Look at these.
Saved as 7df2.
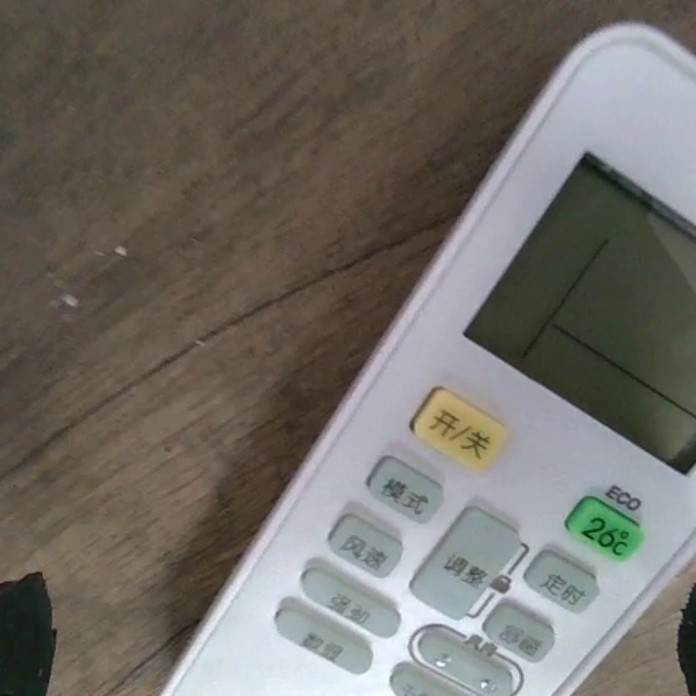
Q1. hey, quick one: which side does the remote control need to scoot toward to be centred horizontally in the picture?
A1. Left

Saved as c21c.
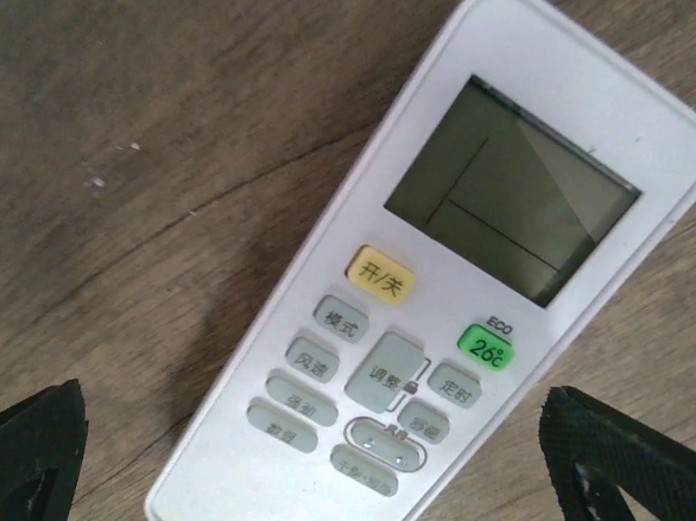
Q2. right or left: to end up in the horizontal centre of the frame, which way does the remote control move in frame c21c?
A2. Left

